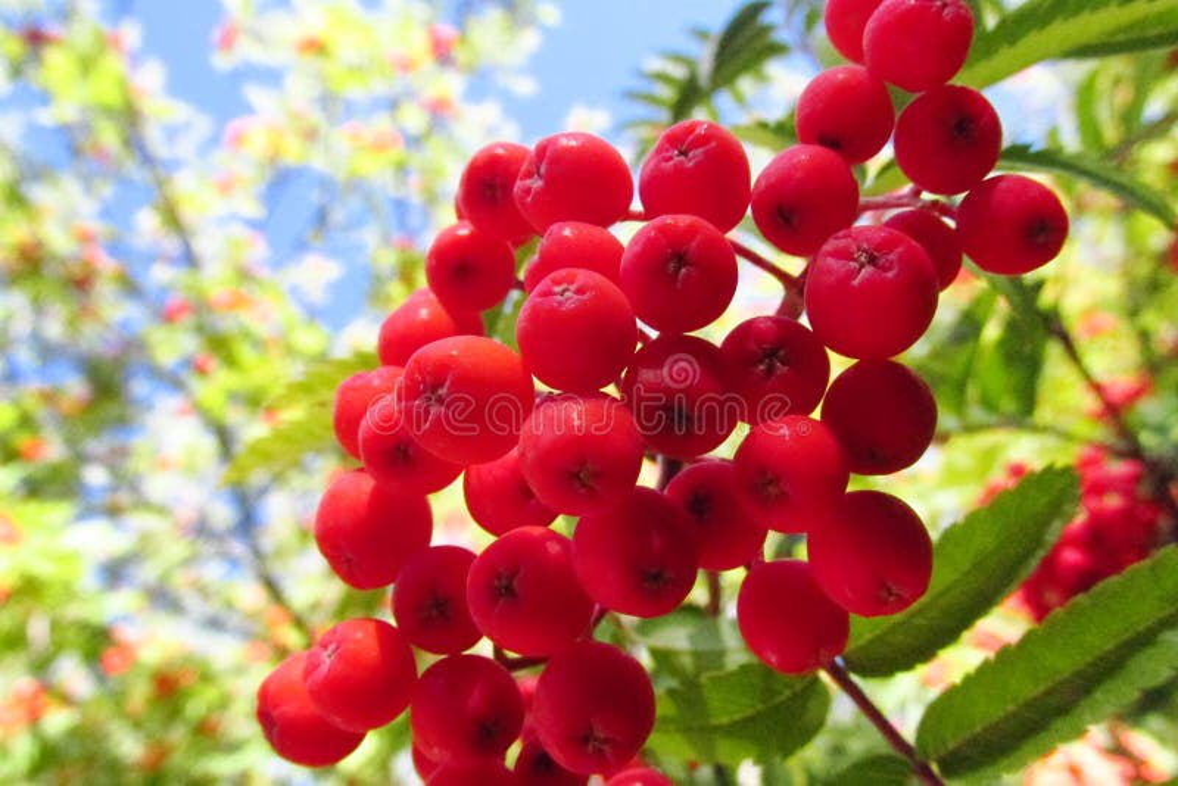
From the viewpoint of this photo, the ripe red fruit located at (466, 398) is 9.5cm away.
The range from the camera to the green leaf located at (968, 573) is 11.3cm.
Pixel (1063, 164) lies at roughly 11.5cm from the camera.
